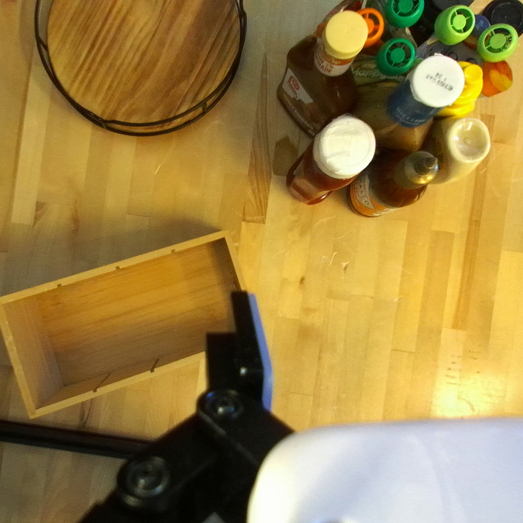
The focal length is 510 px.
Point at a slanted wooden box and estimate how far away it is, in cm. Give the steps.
Pixel: (102, 327)
Edge pixels: (10, 359), (242, 287)
Apparent size = √((242 − 10)² + (359 − 287)²) = 243 px
Physical size ≈ 26.7 cm
Depth = focal length × physical size ÷ apparent size = 510 × 26.7 ÷ 243 = 56.0 cm
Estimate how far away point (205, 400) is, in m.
0.11
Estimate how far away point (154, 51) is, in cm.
59.7
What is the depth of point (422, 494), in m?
0.07
